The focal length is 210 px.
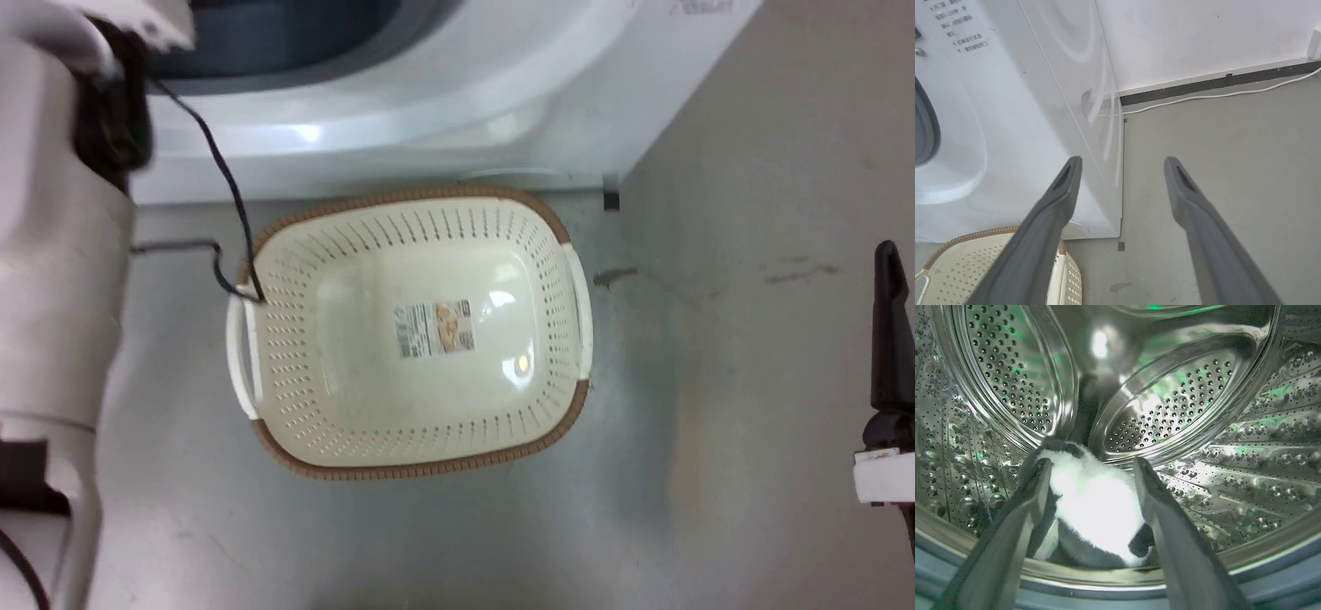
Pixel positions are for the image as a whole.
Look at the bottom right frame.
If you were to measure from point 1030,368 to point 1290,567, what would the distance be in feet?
1.356

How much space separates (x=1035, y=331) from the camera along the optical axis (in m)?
0.312

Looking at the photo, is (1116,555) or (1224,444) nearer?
(1116,555)

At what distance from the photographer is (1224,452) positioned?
0.371 m

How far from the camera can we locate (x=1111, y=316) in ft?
0.997

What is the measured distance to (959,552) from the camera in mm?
154

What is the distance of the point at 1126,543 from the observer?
0.229 metres

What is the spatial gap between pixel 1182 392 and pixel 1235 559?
30.0 cm

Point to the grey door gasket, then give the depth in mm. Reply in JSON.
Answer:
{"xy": [1314, 575], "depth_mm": 134}

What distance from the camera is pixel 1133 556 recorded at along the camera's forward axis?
0.225 metres

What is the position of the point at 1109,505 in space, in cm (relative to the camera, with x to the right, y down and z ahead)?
(-1.2, 5.6, 23.9)

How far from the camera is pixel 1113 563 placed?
22.2 cm

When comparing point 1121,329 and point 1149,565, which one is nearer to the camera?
point 1149,565

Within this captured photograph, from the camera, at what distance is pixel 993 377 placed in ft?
1.120

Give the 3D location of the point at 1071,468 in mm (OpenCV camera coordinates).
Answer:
(-60, 14, 252)

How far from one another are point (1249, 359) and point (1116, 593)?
0.396 metres

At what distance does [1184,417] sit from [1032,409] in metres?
0.301
